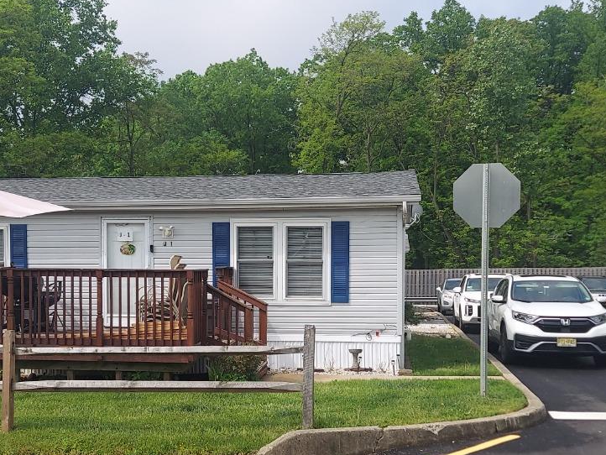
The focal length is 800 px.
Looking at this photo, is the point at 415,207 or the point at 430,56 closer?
the point at 415,207

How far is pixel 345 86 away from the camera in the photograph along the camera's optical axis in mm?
41143

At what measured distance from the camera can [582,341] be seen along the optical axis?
13931 mm

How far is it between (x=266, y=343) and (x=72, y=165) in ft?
81.9

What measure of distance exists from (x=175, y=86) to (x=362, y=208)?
134 ft

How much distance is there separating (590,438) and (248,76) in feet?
151

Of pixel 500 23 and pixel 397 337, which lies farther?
pixel 500 23

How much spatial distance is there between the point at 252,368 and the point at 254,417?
152 inches

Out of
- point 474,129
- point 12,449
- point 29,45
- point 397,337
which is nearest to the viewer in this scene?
point 12,449

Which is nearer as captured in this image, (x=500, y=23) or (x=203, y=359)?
(x=203, y=359)

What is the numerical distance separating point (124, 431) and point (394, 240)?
6.68m

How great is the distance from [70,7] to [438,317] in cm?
2701

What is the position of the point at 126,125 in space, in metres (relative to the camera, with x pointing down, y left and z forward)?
(-5.18, 9.04, 40.41)

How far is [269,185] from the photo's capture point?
14394 millimetres

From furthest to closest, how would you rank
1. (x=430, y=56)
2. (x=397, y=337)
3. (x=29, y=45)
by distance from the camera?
(x=430, y=56) > (x=29, y=45) > (x=397, y=337)

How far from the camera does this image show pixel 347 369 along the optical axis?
13.2 m

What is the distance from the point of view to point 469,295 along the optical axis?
78.1 ft

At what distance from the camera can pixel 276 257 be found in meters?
13.6

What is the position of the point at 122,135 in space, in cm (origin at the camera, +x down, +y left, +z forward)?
(-473, 933, 4092)

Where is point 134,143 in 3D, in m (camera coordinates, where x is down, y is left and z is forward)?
(-4.29, 8.70, 40.82)

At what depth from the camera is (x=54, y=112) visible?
38.5 m

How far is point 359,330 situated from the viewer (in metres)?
13.4

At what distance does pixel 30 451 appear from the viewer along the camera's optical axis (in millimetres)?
7203
